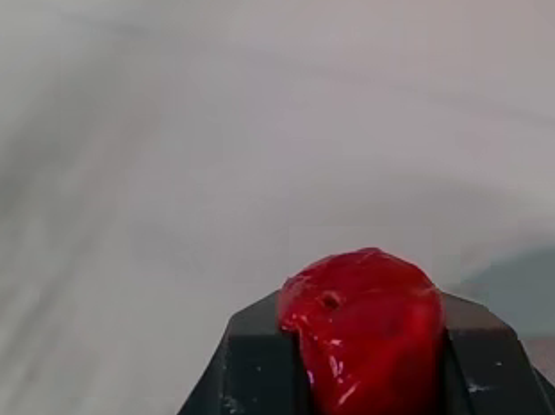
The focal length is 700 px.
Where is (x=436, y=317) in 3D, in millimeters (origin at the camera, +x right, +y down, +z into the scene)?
(17, 12, 74)

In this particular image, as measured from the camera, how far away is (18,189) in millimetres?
294

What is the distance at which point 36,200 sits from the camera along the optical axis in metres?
0.289

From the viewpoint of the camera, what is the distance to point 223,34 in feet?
1.105

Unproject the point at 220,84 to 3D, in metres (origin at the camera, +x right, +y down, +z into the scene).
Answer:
(-0.025, -0.054, 0.317)

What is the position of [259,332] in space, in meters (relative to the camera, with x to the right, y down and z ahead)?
(-0.002, 0.013, 0.074)

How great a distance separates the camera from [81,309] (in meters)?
0.255

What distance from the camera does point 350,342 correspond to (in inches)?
2.75

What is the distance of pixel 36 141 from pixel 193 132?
2.76 inches

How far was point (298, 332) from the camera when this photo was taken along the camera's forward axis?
7.3cm

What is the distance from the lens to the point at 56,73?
1.098 ft

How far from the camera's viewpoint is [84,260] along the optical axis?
26.8 cm

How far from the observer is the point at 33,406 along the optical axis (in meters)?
0.233
